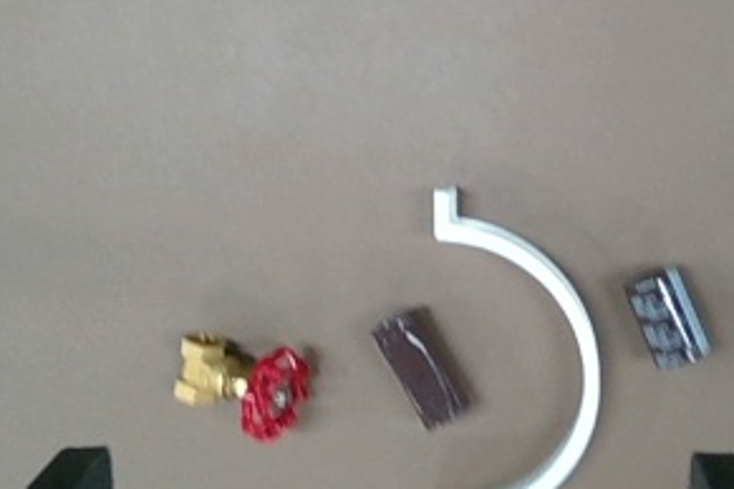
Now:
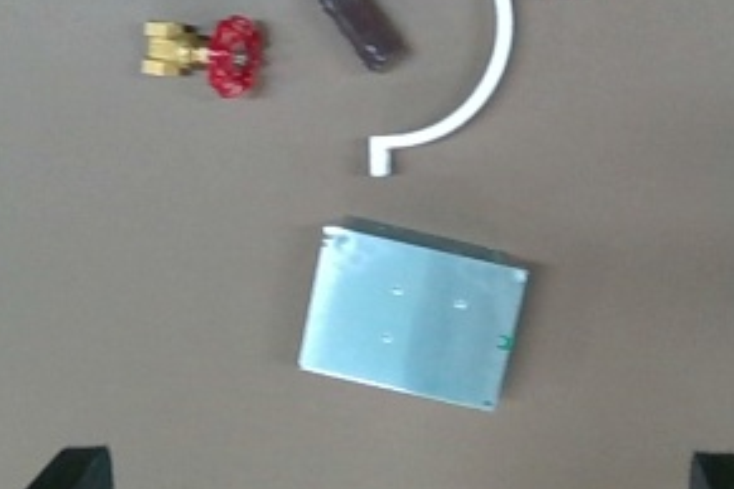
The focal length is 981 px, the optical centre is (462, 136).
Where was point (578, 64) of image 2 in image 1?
[677, 442]
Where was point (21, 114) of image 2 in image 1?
[43, 415]
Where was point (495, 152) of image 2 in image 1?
out of view
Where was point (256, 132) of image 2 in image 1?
[294, 470]
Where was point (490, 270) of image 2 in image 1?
out of view
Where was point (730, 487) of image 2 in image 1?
on the gripper
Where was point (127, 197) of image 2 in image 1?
out of view
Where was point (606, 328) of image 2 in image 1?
out of view
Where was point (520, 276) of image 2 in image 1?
out of view
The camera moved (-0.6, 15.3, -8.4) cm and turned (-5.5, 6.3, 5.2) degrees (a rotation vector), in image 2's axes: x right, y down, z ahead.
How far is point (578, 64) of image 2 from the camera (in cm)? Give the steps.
Same point in image 1: (677, 442)
Lens distortion: small
Without the rotation = (677, 442) rotated by (5.5, -6.3, -5.2) degrees = (584, 322)
Disparity in y = 322 - 64 = 258 px
Pixels from centre = 322 - 136 = 186 px
Depth = (focal length * move down - pixels from centre * move ahead) / disparity = (981 * 15.3 - 186 * (-8.4)) / 258 = (15009.3 - (-1562.4)) / 258 = 16571.7 / 258 = 64.2 cm
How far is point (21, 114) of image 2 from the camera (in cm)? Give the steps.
Same point in image 1: (43, 415)
Lens distortion: small
Without the rotation = (43, 415) rotated by (5.5, -6.3, -5.2) degrees = (-55, 370)
Disparity in y = 370 - 114 = 256 px
Pixels from centre = 370 - 136 = 234 px
Depth = (focal length * move down - pixels from centre * move ahead) / disparity = (981 * 15.3 - 234 * (-8.4)) / 256 = (15009.3 - (-1965.6)) / 256 = 16974.9 / 256 = 66.3 cm
